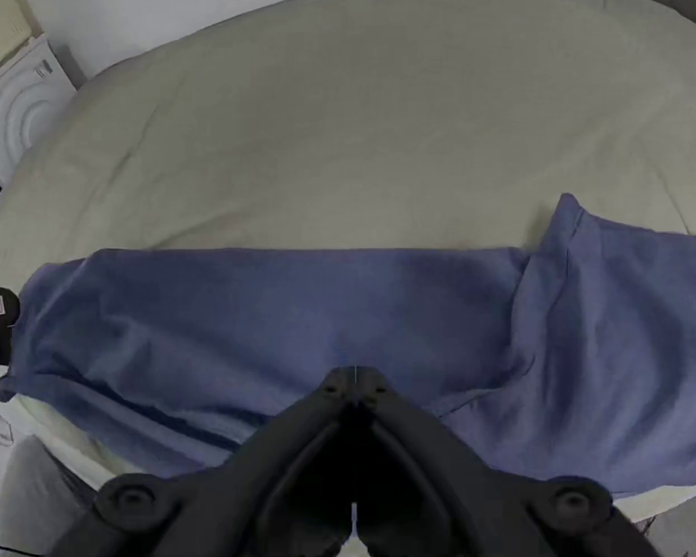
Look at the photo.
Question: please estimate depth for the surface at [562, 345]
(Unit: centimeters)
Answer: That's 15.9 centimeters.

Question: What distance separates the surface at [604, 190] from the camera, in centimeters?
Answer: Approximately 19.2 centimeters.

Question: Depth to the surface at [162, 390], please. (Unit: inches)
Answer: It's roughly 7.8 inches from the lens.

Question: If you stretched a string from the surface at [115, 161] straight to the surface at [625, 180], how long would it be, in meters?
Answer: approx 0.611 meters

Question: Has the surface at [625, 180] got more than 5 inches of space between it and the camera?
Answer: yes

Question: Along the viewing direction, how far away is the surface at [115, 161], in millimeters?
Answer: It's about 370 millimeters away.

